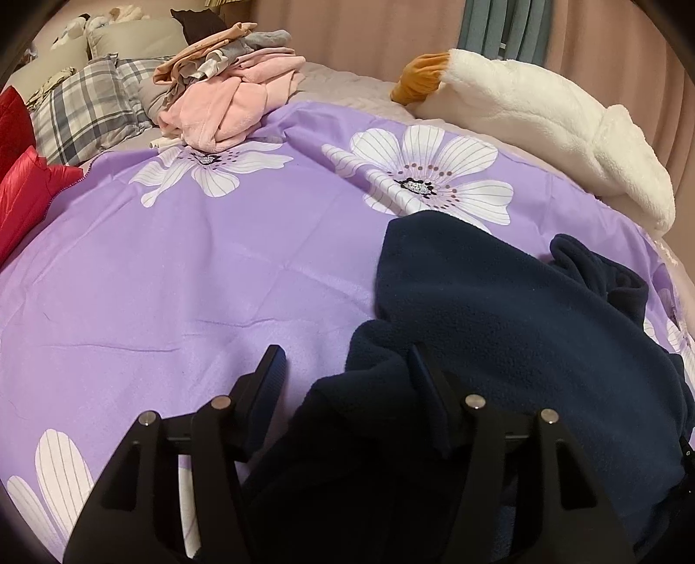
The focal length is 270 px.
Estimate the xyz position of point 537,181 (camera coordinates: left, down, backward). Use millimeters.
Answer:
(-238, -128, -257)

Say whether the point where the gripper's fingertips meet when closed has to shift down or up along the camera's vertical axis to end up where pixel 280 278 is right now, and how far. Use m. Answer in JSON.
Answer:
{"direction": "up", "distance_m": 0.038}

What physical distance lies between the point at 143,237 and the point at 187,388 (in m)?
0.151

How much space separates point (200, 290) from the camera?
0.486 feet

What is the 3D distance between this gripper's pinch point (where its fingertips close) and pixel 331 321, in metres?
0.022

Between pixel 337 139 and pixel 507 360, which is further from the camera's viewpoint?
pixel 337 139

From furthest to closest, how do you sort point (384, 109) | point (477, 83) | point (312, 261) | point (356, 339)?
point (384, 109) → point (477, 83) → point (312, 261) → point (356, 339)

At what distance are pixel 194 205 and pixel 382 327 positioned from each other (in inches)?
8.03

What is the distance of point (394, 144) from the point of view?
308 mm

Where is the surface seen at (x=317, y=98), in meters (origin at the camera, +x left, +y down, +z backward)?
(0.054, -0.323, -0.384)

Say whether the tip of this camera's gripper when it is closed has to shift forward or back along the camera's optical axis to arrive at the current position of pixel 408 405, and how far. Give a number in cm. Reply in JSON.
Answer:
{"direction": "back", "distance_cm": 4.0}

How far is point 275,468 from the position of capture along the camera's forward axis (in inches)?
3.31

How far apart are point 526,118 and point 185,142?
1.703 ft

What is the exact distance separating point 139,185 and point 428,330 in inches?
13.74

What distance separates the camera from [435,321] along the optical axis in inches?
4.55

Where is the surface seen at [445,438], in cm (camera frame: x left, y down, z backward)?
(-2.8, 4.4, -6.3)

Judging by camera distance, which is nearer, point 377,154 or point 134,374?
point 134,374

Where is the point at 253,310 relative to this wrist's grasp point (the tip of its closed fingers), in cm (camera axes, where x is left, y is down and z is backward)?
(5.3, -2.0, -1.4)

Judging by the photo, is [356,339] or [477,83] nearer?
[356,339]

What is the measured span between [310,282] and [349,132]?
25.7 cm

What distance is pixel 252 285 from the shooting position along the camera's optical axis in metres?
0.157

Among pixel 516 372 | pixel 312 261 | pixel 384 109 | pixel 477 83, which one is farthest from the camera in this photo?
pixel 384 109

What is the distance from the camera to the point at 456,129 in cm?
31.1

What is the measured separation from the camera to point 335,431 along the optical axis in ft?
0.298

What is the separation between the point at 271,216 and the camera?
212 millimetres

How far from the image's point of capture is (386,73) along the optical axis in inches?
33.40

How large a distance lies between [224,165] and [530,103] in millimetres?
443
